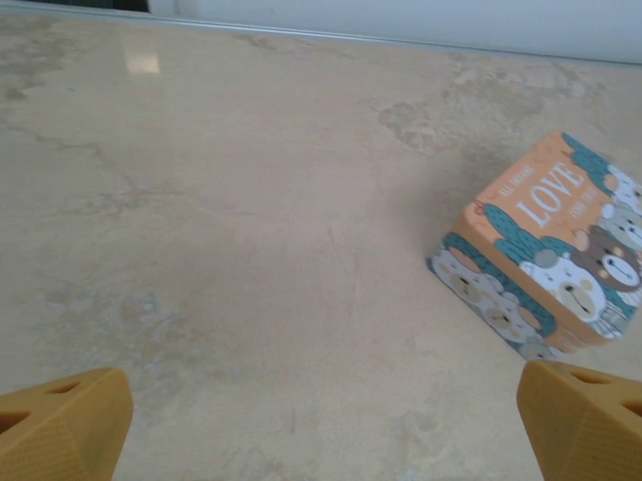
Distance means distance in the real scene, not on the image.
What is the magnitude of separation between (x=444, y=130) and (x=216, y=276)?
30.7 centimetres

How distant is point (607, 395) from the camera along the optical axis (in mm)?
71

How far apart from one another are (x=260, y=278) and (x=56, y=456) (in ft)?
0.775

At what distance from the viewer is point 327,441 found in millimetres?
253

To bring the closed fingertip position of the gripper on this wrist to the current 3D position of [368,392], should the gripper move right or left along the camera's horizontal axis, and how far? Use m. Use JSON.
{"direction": "right", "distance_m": 0.036}

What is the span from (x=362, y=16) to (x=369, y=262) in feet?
1.429

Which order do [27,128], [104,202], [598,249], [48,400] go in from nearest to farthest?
[48,400]
[598,249]
[104,202]
[27,128]

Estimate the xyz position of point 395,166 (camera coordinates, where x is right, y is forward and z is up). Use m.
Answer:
(0.081, 0.400, 0.073)

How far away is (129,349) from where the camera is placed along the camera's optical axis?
26.1cm

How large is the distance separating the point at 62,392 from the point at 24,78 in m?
0.418

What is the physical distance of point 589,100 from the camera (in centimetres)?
54.2

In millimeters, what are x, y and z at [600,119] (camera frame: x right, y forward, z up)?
(382, 521, 160)

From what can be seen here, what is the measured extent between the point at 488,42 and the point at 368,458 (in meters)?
0.666

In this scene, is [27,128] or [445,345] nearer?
[445,345]

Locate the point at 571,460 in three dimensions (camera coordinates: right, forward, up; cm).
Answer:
(5.0, 7.6, -4.4)

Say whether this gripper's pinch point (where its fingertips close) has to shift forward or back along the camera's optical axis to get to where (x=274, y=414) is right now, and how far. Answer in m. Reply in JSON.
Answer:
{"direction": "forward", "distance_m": 0.162}

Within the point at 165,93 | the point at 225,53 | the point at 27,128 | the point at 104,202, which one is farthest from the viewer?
the point at 225,53

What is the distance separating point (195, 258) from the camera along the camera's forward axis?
1.001ft

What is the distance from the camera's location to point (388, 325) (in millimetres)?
305

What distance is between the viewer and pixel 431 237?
1.176 ft

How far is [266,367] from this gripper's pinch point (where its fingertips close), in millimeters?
189

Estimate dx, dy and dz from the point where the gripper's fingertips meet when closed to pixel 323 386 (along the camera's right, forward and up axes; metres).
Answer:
(0.004, 0.178, -0.069)

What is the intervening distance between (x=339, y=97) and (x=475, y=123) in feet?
0.548

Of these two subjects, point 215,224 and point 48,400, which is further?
point 215,224

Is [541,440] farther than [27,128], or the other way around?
[27,128]

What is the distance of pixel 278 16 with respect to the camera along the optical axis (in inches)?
22.38

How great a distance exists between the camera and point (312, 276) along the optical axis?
0.316 meters
